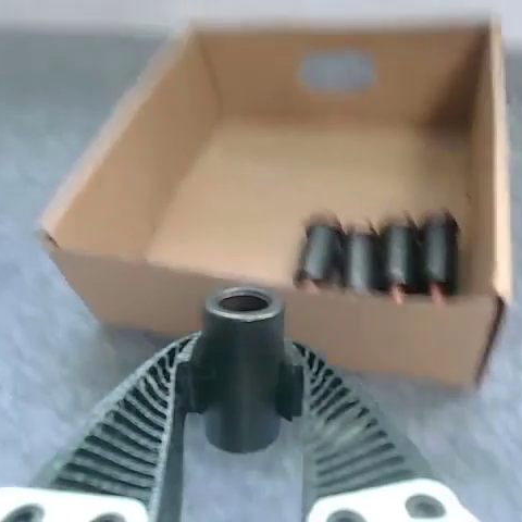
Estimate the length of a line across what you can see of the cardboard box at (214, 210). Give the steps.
True span ≈ 19.3 cm
Edges: (45, 215), (508, 202)
Span in pixels = √((508 − 45)² + (215 − 202)²) = 463 px
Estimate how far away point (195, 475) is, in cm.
20.6
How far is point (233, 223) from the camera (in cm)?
30.2
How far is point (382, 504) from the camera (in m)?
0.075
